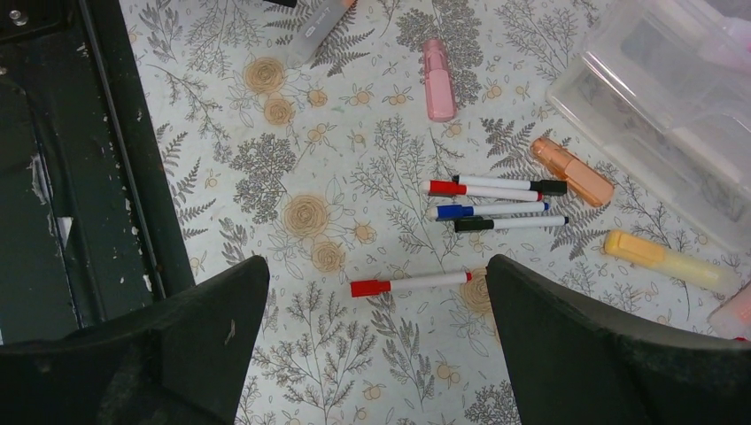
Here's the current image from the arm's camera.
Query: Knock the pink highlighter at x=439, y=88 into the yellow highlighter at x=716, y=278: which way does the yellow highlighter at x=716, y=278 go on camera, left or right?
Result: right
Query: After the yellow highlighter at x=716, y=278 and the pink highlighter at x=439, y=88 trade places, the yellow highlighter at x=716, y=278 ends up on which side of where it started in the image, right or left?
Result: left
